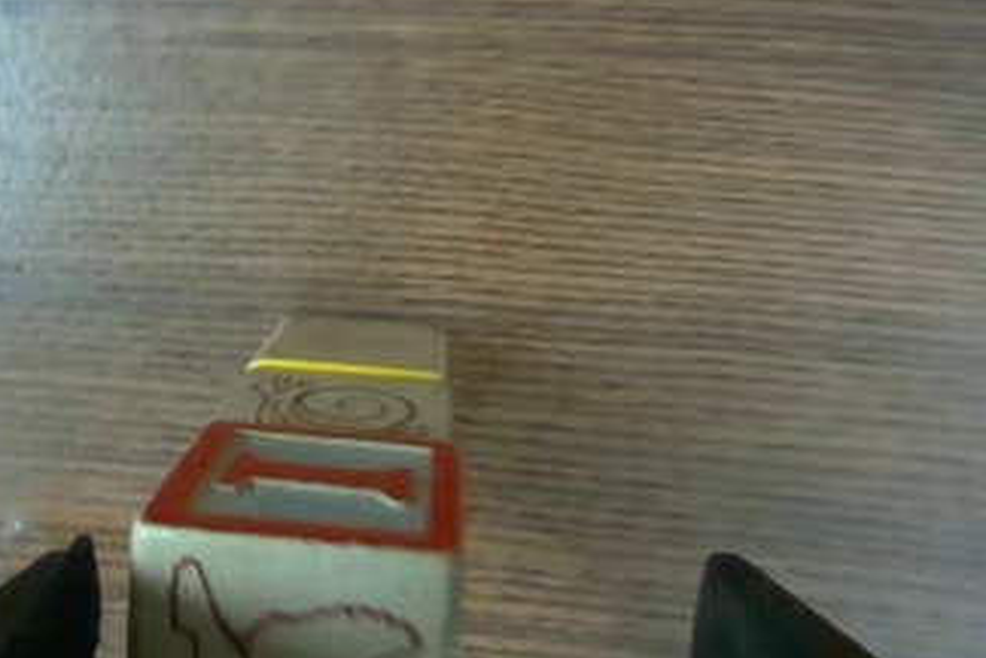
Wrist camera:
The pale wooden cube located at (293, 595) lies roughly 0.011m from the fingertips.
